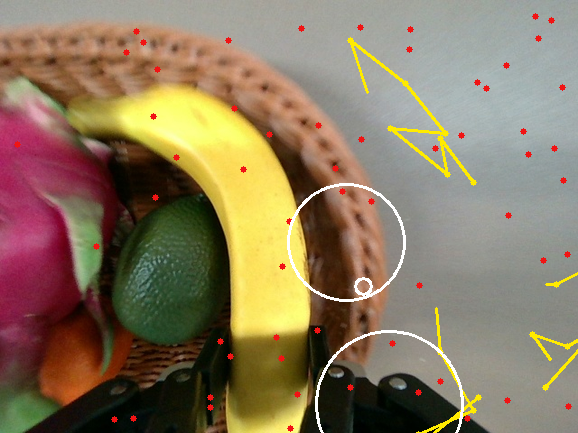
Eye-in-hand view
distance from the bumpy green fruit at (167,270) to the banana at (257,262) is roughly 6.1cm
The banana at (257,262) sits 14.6cm from the camera.
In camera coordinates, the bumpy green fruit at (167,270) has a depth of 17.9cm.
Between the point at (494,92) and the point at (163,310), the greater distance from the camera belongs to the point at (494,92).
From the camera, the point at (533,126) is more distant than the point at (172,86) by 3.6cm.
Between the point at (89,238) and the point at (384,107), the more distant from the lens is the point at (384,107).
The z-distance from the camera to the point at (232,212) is 15.0cm.
